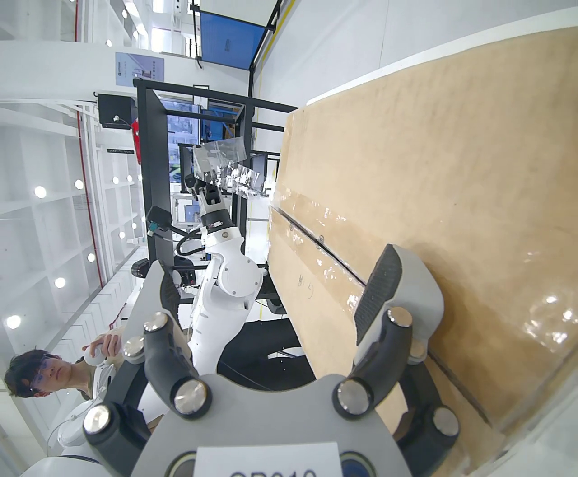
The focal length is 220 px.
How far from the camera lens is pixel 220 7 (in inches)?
99.14

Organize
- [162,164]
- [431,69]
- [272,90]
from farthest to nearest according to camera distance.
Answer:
[272,90] → [162,164] → [431,69]

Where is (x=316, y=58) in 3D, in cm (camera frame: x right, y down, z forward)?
(31.7, -154.6, 179.5)

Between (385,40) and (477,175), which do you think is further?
(385,40)

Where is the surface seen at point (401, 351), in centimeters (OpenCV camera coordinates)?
(3.9, 3.6, 6.8)

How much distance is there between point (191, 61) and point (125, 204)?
3.649 metres

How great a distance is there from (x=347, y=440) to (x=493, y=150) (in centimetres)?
10.6

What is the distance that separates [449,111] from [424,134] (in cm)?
1.4

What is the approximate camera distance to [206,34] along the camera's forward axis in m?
2.999

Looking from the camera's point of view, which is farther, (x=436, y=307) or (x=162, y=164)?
(x=162, y=164)

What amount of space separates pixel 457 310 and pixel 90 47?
5107 millimetres

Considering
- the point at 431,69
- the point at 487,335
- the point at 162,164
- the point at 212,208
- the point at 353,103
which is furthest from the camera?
the point at 162,164

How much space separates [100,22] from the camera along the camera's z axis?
356.2 cm

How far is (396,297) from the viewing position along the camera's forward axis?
3.13 inches

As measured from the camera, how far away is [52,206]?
3873 mm

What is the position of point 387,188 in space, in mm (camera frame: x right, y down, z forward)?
(57, -26, 114)

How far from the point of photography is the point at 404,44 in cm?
98.4

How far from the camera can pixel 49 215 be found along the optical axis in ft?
12.575

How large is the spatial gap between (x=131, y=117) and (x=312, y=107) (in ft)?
14.958

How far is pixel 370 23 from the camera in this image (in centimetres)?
119.0

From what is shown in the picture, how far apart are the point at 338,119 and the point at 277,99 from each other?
3007mm

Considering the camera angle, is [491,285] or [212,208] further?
[212,208]

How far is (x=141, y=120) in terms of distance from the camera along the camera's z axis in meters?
0.680
